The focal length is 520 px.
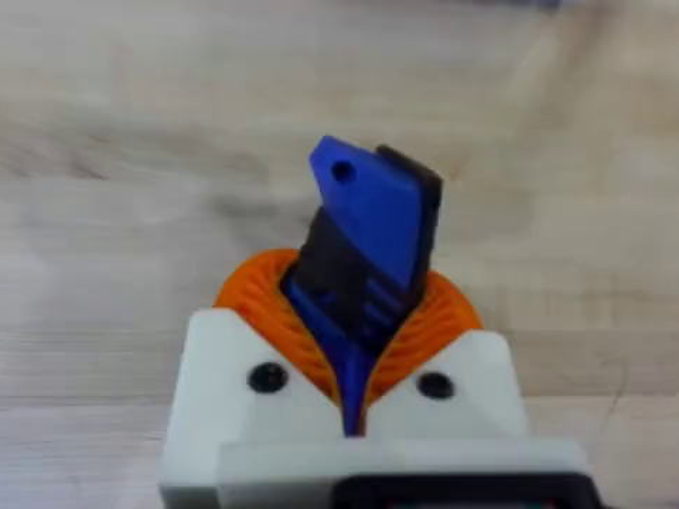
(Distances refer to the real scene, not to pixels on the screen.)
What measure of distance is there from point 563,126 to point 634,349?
169 millimetres

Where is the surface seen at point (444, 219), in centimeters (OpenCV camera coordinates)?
(7.3, -2.4, 35.6)

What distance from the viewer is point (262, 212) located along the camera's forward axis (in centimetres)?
33.9

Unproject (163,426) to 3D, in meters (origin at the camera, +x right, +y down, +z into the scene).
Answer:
(-0.110, 0.108, 0.326)

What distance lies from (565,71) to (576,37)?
26 mm

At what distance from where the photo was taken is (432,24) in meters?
0.356

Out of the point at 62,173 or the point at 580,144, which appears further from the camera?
the point at 580,144

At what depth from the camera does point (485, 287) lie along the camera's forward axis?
359mm

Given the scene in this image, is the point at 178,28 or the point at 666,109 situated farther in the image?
the point at 666,109

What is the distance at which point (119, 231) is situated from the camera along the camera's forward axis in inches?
12.87

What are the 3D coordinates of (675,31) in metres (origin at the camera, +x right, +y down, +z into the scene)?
(0.249, -0.166, 0.379)

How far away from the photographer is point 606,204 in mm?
372

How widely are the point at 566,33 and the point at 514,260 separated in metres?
0.169

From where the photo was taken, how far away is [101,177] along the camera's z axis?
32.6cm

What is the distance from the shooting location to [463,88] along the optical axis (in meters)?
0.358

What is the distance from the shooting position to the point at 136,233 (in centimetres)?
32.8

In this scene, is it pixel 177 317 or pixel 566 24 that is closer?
pixel 177 317

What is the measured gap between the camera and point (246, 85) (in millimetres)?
339

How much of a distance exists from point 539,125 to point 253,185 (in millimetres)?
206

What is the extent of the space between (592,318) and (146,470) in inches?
12.43

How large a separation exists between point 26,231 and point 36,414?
0.369ft
